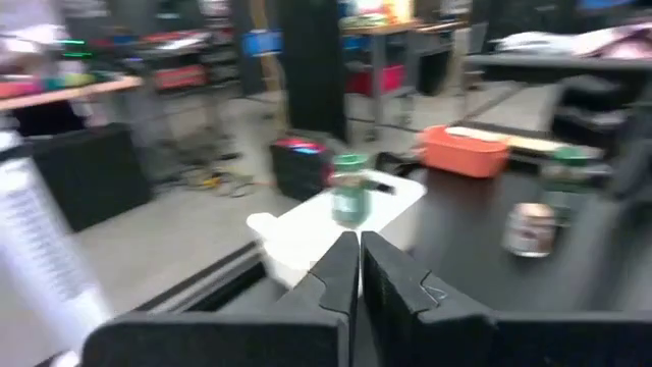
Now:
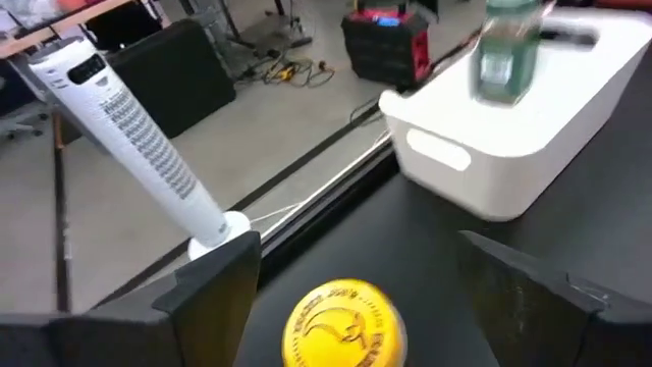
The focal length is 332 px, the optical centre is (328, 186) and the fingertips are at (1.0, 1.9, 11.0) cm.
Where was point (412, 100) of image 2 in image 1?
[279, 220]
